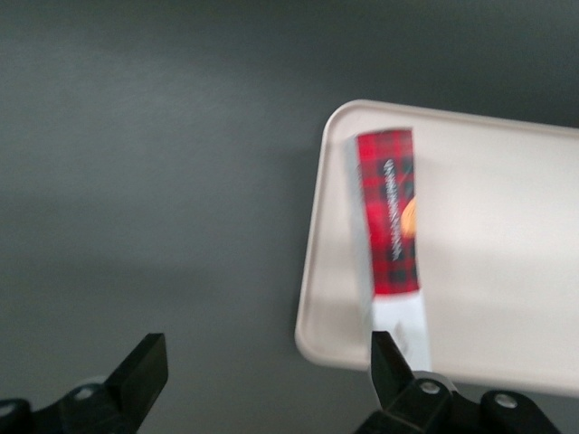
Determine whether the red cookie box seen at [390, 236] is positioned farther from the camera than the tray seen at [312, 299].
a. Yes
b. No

b

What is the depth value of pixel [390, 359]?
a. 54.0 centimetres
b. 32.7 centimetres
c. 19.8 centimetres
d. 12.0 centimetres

d

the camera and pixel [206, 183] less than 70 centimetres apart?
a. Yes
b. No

a

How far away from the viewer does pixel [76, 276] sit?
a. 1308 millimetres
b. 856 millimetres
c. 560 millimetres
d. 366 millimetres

d

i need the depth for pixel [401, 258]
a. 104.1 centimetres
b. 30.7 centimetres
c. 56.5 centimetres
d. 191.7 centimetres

b

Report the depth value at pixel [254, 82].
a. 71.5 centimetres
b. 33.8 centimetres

b

